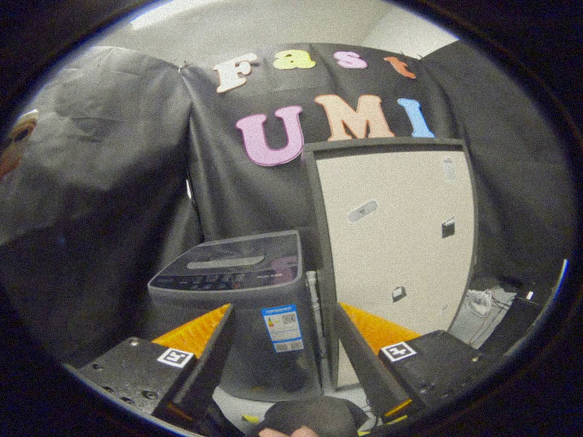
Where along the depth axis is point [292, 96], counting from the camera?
Approx. 58.2 cm

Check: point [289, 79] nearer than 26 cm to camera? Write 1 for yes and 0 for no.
0

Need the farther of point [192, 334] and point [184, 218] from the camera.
Point [184, 218]

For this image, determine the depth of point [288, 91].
Approx. 58.0 cm

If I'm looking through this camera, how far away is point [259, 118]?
Approx. 59.9 cm

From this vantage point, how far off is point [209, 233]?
Approx. 62.4 cm

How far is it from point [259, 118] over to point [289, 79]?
Approx. 23.4 cm

